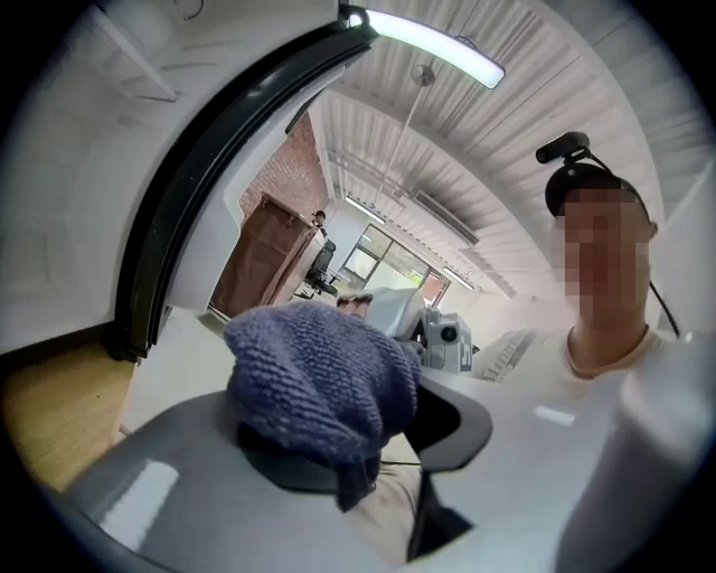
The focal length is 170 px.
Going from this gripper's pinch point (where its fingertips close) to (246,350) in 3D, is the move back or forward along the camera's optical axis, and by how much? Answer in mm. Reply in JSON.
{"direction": "back", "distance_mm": 52}

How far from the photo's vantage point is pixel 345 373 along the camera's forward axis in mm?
67

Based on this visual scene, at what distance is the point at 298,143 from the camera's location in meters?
2.059

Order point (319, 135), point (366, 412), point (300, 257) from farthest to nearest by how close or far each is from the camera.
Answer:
1. point (319, 135)
2. point (300, 257)
3. point (366, 412)

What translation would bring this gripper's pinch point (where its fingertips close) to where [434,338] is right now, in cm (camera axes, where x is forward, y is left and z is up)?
(4.7, -6.4, 0.0)

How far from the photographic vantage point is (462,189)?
2.213 m

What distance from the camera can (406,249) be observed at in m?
4.519

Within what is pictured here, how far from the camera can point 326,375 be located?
0.065 metres

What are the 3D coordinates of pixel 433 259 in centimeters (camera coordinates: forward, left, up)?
(450.7, -200.2, 72.7)

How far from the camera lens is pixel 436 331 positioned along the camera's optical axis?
0.158m

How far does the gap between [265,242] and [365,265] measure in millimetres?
3597

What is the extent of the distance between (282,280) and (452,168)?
2.596m

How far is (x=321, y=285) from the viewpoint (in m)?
2.803

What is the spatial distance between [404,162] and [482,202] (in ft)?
4.652

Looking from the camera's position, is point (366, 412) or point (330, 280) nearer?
point (366, 412)

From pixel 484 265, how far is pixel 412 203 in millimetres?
2423

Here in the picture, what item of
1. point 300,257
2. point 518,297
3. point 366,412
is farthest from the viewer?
point 518,297

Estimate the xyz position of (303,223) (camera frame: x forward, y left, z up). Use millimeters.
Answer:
(1051, 386, 409)

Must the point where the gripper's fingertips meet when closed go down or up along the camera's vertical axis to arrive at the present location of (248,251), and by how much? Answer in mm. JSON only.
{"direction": "up", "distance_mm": 283}

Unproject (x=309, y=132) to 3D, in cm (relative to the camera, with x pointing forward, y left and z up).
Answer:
(206.7, 83.0, 240.4)

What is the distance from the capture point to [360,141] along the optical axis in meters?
2.433

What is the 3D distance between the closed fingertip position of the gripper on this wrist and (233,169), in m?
0.211

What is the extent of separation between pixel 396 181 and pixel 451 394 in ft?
12.031

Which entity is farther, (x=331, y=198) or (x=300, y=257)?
(x=331, y=198)

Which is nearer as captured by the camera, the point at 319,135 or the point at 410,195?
the point at 319,135

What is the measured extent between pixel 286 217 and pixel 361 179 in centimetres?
284.0

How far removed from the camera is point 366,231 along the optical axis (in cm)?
443.9
